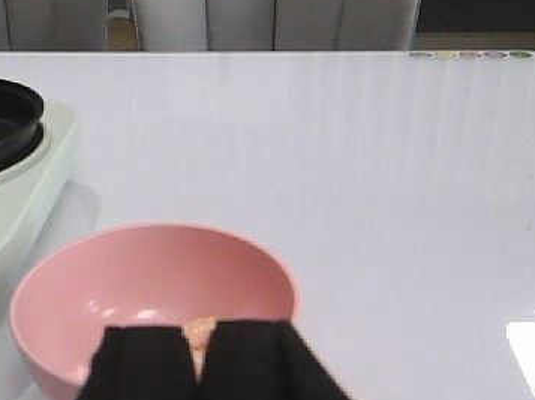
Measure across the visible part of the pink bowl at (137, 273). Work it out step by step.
Actual size: about 12.9 cm
Edge pixels: (20, 345), (260, 248)
Size in the image = sqrt((260 - 20)^2 + (345 - 248)^2) = 259 px
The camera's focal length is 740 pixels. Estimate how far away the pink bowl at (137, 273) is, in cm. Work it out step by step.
Depth = focal length * actual size / size in the image = 740 * 12.9 / 259 = 36.9 cm
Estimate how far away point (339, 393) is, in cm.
9.2
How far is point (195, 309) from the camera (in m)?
0.387
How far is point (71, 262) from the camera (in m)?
0.375
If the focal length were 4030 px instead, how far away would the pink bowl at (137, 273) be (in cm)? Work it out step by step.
Depth = focal length * actual size / size in the image = 4030 * 12.9 / 259 = 200.7 cm
